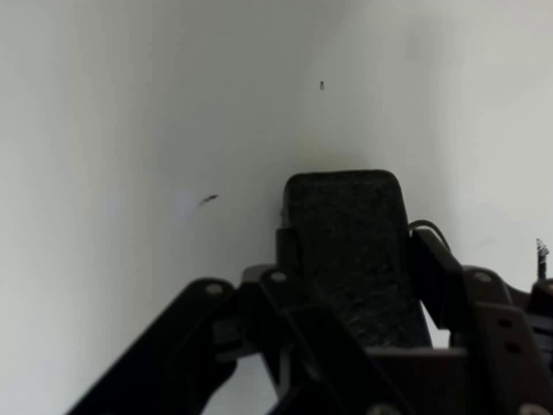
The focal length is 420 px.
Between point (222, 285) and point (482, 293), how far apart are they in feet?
0.24

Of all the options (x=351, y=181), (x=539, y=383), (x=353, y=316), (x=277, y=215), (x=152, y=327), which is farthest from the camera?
(x=277, y=215)

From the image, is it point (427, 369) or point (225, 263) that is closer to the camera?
point (427, 369)

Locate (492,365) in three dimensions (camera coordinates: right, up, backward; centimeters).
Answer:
(4.2, -3.1, -8.2)

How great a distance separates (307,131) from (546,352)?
0.451 ft

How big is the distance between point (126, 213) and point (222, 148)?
0.181 ft

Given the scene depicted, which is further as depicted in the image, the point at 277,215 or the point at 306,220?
the point at 277,215

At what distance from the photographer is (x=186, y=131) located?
0.21m

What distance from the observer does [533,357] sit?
8.5 centimetres

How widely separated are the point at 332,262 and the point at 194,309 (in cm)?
6.7

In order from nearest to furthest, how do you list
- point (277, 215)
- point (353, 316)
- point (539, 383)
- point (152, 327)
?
point (539, 383) < point (152, 327) < point (353, 316) < point (277, 215)

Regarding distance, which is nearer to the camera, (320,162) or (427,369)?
(427,369)

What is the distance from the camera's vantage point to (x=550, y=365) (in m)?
0.12

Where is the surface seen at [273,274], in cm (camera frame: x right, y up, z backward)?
(-0.1, -2.0, -12.5)

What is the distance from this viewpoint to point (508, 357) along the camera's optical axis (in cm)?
8.5

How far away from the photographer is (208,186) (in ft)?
0.67

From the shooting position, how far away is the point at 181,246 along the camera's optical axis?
0.658ft

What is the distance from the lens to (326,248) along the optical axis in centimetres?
16.3

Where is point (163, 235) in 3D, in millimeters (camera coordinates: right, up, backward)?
(-54, -13, -200)

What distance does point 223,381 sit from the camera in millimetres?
118

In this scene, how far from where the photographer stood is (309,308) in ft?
0.34

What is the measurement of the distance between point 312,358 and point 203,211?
12.9cm

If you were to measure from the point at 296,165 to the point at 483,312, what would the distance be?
126 millimetres
